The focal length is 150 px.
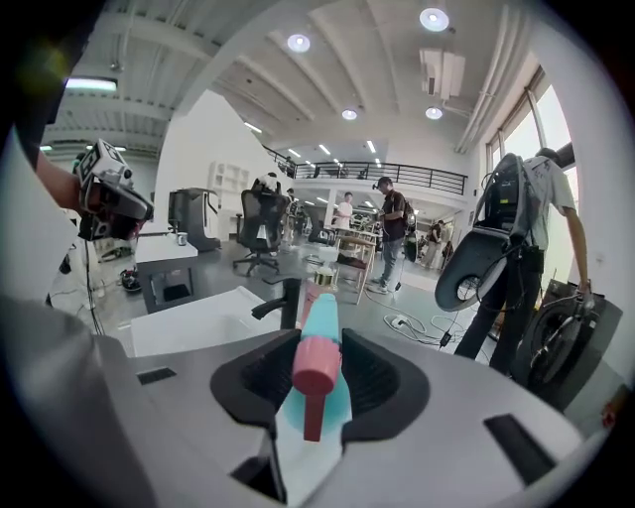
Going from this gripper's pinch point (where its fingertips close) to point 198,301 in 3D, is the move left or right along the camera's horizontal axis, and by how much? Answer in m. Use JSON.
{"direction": "left", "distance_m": 0.428}

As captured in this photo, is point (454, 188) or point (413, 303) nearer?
point (413, 303)

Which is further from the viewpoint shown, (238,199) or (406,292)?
(238,199)

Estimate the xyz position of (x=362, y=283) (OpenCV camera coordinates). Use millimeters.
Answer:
(454, 304, 1586)

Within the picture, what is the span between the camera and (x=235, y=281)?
1.663m

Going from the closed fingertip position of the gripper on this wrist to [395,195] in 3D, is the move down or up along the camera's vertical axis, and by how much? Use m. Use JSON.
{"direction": "up", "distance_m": 0.845}

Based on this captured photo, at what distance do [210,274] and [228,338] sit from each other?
177.6 centimetres

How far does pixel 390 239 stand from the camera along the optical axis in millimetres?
1968

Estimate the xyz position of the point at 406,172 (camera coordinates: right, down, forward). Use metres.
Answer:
(3.573, -3.486, 5.333)

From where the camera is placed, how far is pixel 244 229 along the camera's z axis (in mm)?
1723

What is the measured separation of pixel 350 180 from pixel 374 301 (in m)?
6.056

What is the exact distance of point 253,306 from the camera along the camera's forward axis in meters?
0.493

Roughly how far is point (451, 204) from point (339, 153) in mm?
5663

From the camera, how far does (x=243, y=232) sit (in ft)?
5.673

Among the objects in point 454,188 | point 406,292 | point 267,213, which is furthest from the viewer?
point 454,188

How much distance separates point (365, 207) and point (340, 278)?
6108 millimetres

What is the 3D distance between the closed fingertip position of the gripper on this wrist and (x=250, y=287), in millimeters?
1729

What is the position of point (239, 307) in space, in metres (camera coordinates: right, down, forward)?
(-0.283, 0.181, 0.472)

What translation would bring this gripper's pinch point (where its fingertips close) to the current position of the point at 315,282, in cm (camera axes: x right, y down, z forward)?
(-0.5, 0.4, 20.6)

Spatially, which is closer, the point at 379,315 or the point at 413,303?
the point at 379,315

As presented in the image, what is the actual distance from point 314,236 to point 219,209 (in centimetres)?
244.1

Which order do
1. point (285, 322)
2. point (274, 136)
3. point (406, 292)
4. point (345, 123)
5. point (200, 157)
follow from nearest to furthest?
point (285, 322) < point (406, 292) < point (200, 157) < point (345, 123) < point (274, 136)

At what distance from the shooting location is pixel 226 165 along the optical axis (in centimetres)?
330.7

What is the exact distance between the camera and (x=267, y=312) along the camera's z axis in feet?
1.003

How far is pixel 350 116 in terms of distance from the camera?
457.4cm

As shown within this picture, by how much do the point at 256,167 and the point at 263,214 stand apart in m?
3.592

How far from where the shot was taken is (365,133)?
18.751 ft
